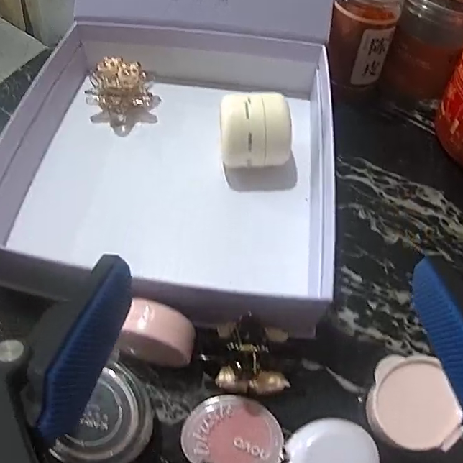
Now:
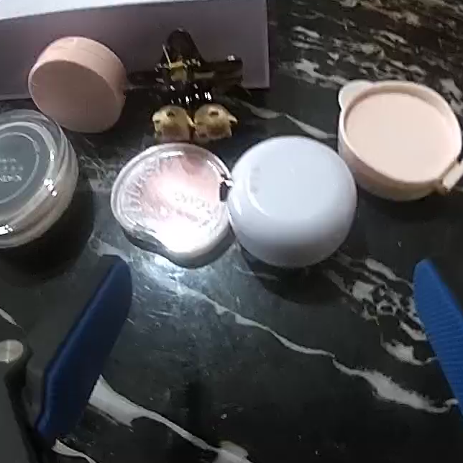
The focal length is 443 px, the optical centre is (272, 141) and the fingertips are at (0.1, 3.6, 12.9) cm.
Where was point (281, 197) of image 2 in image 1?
out of view
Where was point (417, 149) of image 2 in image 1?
[428, 420]
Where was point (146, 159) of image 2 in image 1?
[210, 406]
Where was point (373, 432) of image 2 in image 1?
out of view
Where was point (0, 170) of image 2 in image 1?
[86, 414]
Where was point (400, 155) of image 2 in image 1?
[414, 427]
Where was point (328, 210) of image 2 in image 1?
out of view
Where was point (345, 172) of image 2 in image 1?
[374, 454]
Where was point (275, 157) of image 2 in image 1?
[325, 444]
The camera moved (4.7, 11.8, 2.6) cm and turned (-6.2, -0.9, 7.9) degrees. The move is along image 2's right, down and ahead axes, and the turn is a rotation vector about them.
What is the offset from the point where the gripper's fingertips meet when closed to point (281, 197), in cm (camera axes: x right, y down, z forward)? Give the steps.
Same point in image 1: out of view, so can't triangulate
Depth ≈ 15.8 cm
Right of the camera = (x − centre x) × depth ÷ focal length = (281 − 272) × 15.8 ÷ 443 = 0.3 cm
Down from the camera = (y − centre y) × depth ÷ focal length = (197 − 141) × 15.8 ÷ 443 = 2.0 cm
From the fingertips = (right, down, depth) − fingertips = (0.3, 2.0, 15.8) − (0.1, 3.6, 12.9) = (0.2, -1.6, 2.9) cm
Is that point where the fingertips would close? no
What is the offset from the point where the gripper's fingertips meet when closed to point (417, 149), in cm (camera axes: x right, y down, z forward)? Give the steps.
Same point in image 1: (428, 420)
Lens distortion: too large to triangulate
Depth ≈ 19.2 cm
Right of the camera ≈ 6.5 cm
Down from the camera ≈ 0.4 cm
From the fingertips = (right, down, depth) − fingertips = (6.5, 0.4, 19.2) − (0.1, 3.6, 12.9) = (6.4, -3.2, 6.3) cm
Is that point where the fingertips would close? no
